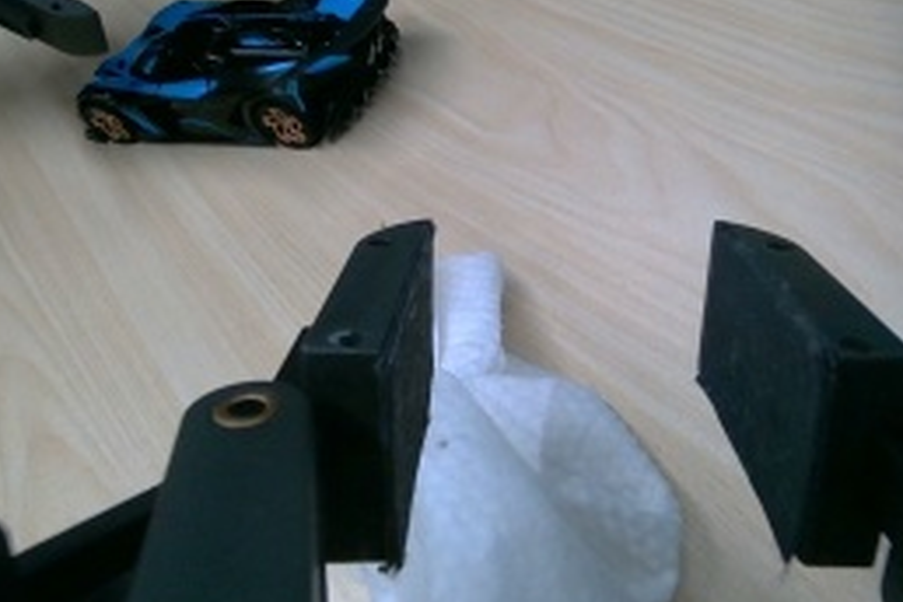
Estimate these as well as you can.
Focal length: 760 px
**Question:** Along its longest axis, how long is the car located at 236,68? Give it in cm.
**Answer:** 12.8 cm.

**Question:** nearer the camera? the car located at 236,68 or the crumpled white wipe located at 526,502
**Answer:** The crumpled white wipe.

